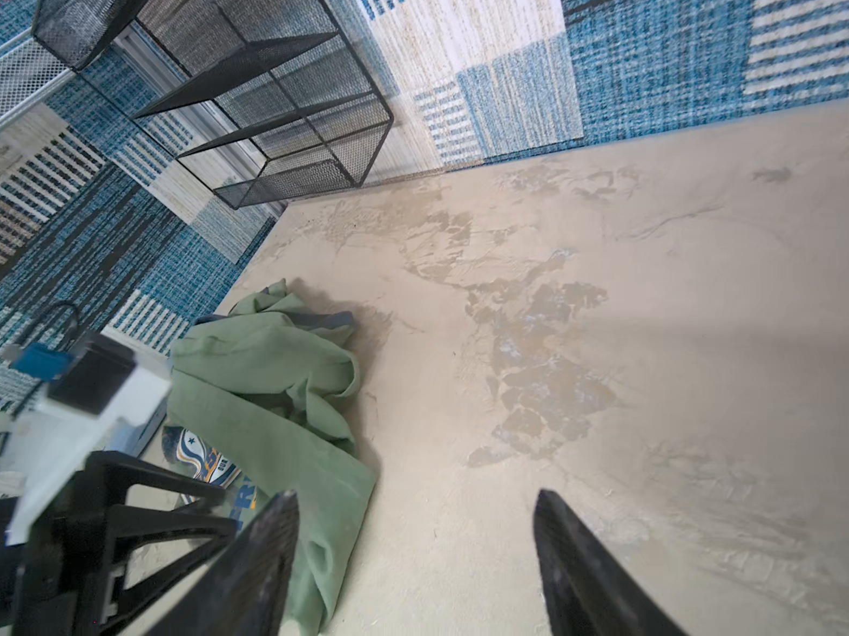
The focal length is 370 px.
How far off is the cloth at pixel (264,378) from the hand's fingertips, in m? Approx. 0.294 m.
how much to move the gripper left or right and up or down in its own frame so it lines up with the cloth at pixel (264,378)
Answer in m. Left by 0.141 m; down by 0.127 m.
